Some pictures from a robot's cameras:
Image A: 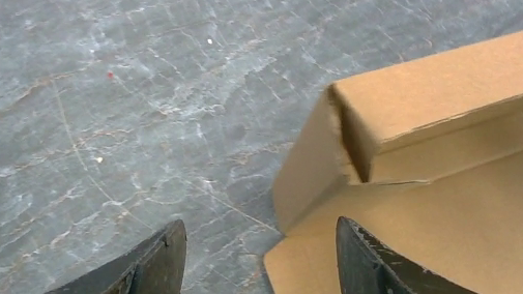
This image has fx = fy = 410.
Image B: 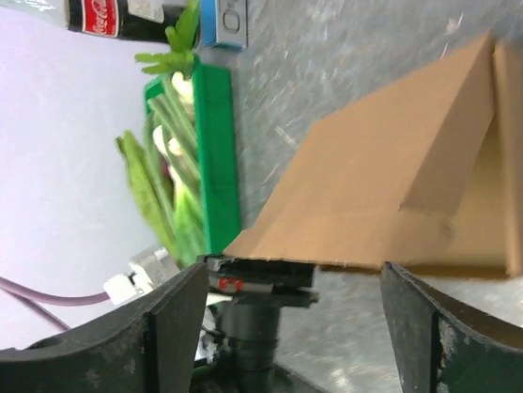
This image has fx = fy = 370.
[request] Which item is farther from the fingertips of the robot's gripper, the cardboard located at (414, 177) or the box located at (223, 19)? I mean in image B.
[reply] the box
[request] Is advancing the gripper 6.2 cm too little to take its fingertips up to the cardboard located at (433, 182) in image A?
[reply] yes
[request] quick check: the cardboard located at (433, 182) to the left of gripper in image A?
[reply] no
